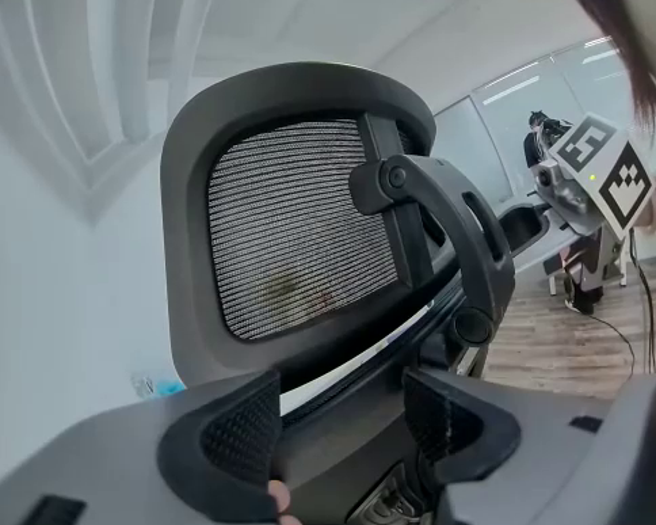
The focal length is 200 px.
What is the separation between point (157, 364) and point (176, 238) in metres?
0.996

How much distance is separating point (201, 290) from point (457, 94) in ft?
9.464

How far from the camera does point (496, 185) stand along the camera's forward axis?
178.1 cm

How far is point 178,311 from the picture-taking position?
9.1cm

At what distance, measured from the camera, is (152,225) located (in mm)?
742

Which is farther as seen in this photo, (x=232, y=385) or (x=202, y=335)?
(x=202, y=335)

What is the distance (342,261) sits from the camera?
0.109m

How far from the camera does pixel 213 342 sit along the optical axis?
0.299 feet

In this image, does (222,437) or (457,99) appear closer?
(222,437)

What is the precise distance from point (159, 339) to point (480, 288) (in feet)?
3.488

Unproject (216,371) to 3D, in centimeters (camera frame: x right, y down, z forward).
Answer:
(-5.7, 5.5, 9.0)

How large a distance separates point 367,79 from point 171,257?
0.153m

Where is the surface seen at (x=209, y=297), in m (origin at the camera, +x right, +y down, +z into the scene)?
(-0.059, 0.017, 0.094)

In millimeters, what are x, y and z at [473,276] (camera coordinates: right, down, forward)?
(74, 7, 91)

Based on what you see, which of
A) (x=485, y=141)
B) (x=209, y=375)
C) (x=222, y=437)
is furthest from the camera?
(x=485, y=141)

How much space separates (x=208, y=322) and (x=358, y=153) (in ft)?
0.402

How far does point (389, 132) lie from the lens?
0.111 metres

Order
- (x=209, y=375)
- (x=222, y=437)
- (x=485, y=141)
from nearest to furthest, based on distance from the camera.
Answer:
1. (x=222, y=437)
2. (x=209, y=375)
3. (x=485, y=141)

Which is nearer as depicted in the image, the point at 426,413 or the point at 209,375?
the point at 426,413

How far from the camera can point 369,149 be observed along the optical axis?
10.9cm

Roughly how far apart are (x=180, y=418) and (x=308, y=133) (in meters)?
0.147

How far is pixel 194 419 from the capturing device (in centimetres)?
4.5

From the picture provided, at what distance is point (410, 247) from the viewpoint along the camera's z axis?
11.2 centimetres
